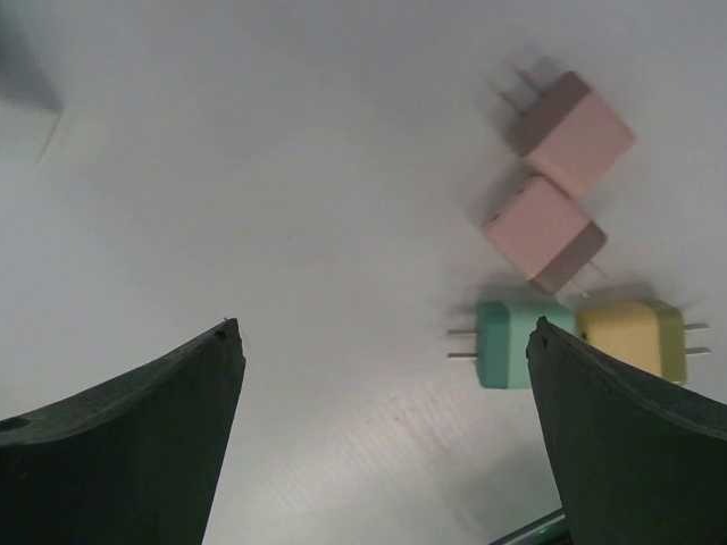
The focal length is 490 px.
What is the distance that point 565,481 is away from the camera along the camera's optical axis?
115 mm

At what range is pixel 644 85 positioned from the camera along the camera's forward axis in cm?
23.0

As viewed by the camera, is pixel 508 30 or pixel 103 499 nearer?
pixel 103 499

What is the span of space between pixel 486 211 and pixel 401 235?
1.82 inches

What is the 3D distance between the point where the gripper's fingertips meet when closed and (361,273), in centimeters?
11.9

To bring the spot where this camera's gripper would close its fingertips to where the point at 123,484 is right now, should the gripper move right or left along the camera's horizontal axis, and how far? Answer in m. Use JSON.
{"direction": "left", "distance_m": 0.047}

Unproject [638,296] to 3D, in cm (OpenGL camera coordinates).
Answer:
(14.5, -1.3, -24.9)

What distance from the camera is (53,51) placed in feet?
0.875

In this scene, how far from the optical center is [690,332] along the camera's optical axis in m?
0.248

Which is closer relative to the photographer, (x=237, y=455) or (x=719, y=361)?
(x=719, y=361)

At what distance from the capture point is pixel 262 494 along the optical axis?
0.987 ft

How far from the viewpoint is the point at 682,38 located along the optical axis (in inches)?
8.83

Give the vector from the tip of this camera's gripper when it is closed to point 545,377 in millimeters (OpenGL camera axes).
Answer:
(42, -11, 21)

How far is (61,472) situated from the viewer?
67mm

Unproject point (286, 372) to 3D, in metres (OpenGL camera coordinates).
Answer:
(-0.043, -0.058, -0.284)

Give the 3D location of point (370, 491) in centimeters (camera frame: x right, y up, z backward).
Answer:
(0.5, -13.0, -29.1)

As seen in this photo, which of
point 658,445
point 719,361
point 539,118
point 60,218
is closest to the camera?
point 658,445

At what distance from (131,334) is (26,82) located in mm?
147

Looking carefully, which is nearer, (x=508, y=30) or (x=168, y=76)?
(x=508, y=30)

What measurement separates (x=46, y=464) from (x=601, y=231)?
0.732 ft

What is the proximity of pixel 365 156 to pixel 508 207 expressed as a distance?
0.079 metres

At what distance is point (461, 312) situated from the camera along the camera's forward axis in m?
0.264

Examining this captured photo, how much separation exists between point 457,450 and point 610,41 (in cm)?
23.0

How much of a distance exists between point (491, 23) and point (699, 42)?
0.100 metres

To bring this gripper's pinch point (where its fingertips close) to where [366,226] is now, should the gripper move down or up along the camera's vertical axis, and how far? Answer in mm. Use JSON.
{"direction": "up", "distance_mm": 41}

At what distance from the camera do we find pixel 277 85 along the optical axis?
0.835 ft

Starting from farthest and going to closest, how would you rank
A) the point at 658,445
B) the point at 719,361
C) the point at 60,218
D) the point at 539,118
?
the point at 60,218, the point at 719,361, the point at 539,118, the point at 658,445
